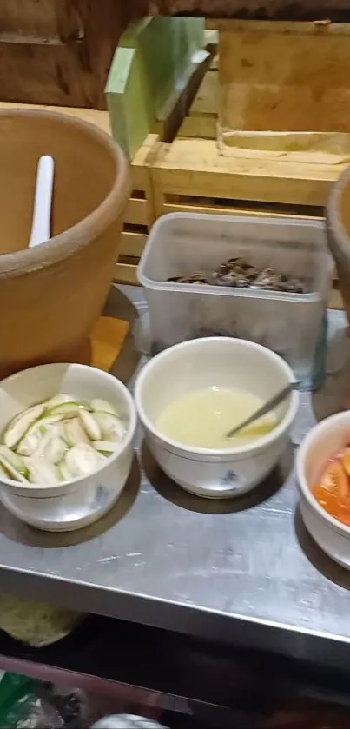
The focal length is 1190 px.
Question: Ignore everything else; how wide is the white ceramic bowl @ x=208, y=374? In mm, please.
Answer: 155 mm

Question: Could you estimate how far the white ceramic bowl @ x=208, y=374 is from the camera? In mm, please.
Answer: 1217 mm

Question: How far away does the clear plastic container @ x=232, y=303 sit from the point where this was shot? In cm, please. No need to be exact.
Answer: 122 cm

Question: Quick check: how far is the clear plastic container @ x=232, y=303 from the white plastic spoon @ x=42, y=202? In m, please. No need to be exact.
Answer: 0.23 m

